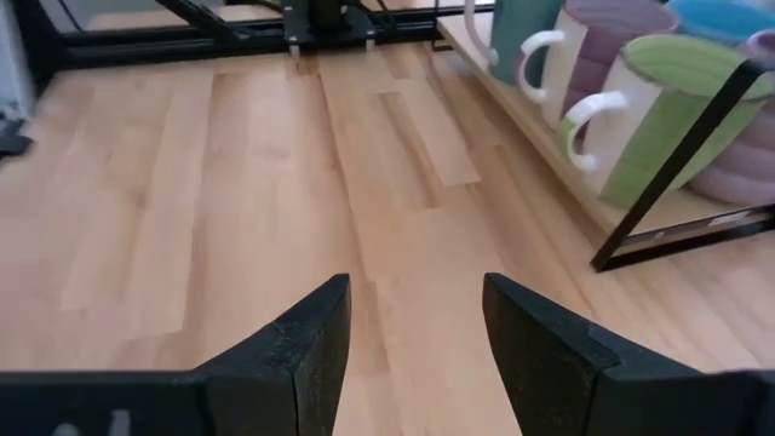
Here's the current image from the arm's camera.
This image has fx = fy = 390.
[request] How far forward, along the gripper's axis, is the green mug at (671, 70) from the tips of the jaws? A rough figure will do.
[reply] 19 centimetres
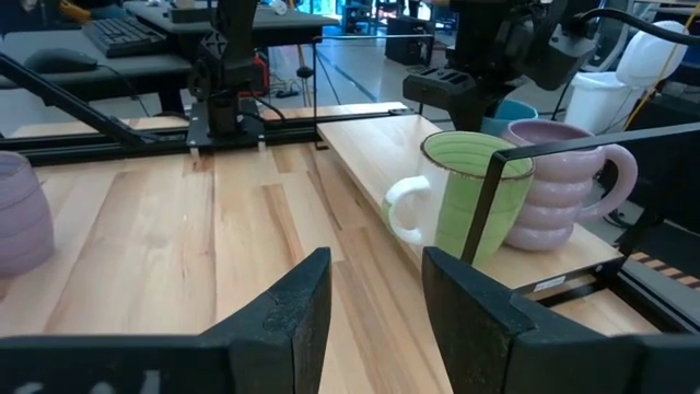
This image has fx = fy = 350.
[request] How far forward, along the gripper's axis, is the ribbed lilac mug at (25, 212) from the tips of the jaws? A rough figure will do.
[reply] 20 centimetres
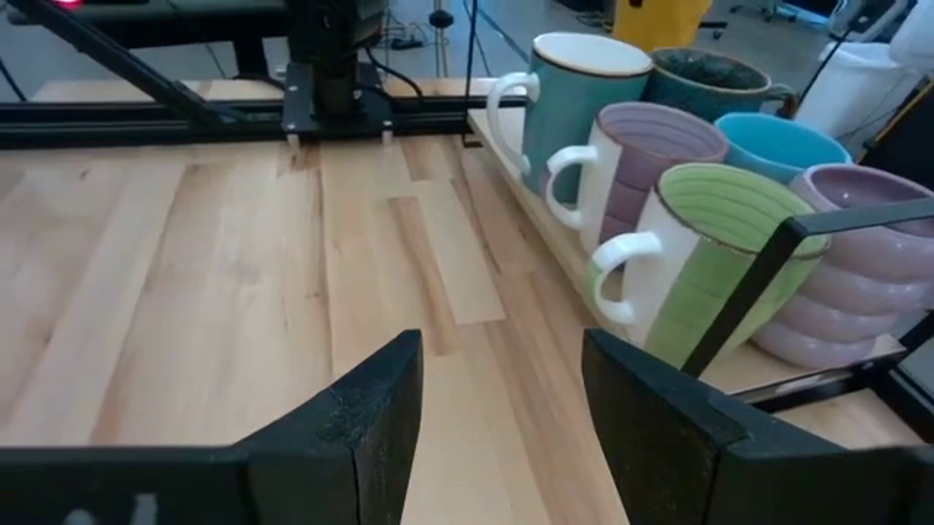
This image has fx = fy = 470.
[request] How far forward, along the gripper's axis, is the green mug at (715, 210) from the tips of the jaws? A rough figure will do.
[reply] 18 centimetres
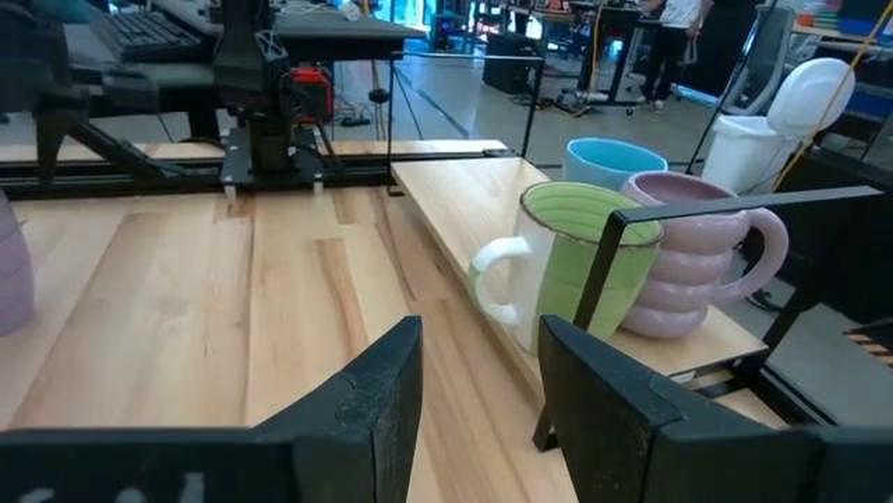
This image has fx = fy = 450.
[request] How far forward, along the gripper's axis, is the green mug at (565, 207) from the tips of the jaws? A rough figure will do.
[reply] 20 centimetres
